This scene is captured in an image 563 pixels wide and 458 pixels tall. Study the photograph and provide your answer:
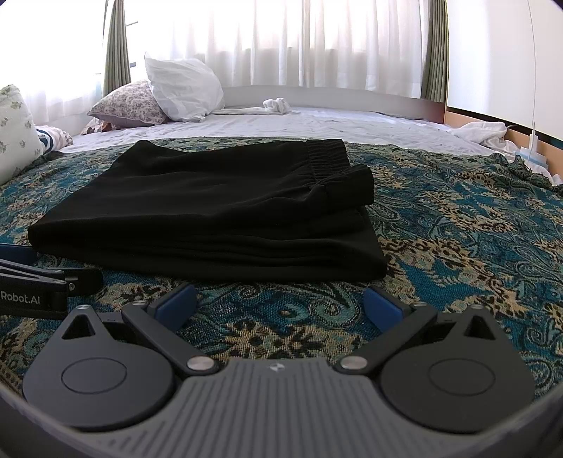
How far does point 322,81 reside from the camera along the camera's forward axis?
57.94 inches

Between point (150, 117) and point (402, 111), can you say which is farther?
point (402, 111)

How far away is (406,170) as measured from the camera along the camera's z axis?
0.40 metres

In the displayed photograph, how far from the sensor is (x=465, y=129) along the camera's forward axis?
2.612 feet

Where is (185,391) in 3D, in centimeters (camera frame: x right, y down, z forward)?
(-2.0, 3.6, 4.5)

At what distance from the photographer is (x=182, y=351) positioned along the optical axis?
0.197ft

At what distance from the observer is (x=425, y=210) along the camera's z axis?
26.5 centimetres

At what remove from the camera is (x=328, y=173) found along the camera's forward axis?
0.856ft

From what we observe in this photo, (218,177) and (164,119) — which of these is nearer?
(218,177)

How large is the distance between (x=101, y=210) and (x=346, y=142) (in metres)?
0.53

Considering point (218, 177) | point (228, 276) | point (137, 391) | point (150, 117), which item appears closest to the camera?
point (137, 391)

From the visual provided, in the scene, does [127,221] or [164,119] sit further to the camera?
[164,119]

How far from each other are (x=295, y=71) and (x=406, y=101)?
2.487 feet

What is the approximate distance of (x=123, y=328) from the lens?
74 millimetres

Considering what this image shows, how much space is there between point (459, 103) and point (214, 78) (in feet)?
4.74

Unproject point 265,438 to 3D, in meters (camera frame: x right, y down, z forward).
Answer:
(-0.002, 0.038, 0.035)

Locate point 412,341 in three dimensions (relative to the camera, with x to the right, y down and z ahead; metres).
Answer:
(0.040, 0.035, 0.065)

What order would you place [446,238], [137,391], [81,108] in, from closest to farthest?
[137,391], [446,238], [81,108]

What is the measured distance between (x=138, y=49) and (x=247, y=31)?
80.2cm

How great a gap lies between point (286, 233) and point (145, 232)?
0.11m

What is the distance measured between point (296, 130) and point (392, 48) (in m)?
1.26

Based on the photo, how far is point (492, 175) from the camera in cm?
35.1

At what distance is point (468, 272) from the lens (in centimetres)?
16.4
